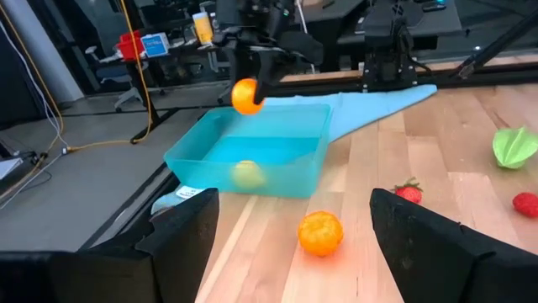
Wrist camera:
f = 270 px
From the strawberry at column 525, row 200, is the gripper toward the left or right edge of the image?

left

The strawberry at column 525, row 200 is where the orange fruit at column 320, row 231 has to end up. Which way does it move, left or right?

right

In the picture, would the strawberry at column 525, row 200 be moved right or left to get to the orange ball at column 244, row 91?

left

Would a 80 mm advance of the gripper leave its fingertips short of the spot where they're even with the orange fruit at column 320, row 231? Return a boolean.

true

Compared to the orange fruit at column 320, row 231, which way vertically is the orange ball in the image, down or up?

up

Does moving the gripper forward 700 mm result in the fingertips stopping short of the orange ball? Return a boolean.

false

